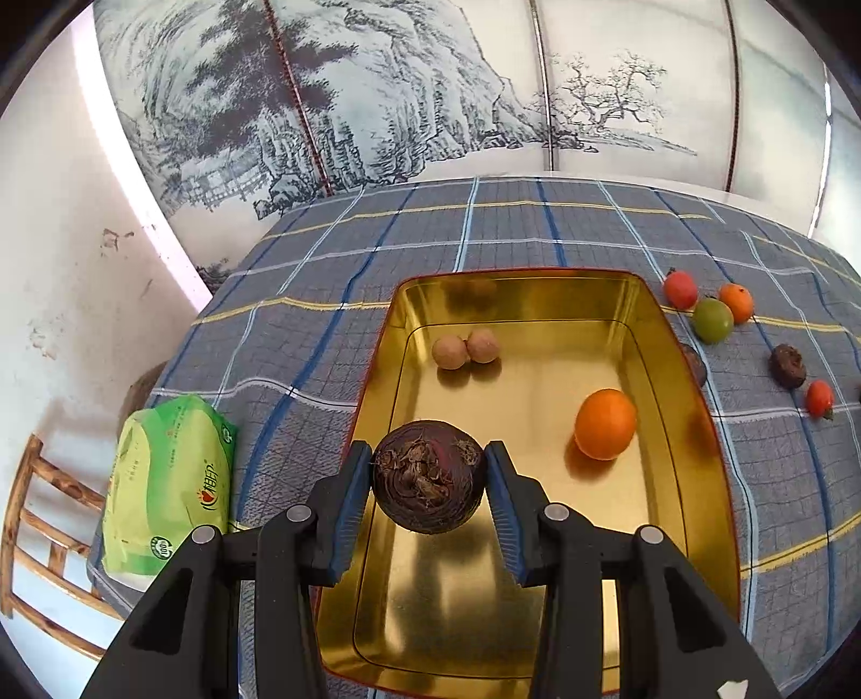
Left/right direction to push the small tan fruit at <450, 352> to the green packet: left.
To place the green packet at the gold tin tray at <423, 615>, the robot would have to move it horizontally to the right in the image.
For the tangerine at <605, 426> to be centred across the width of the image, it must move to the left.
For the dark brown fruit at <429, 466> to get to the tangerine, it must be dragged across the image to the right.
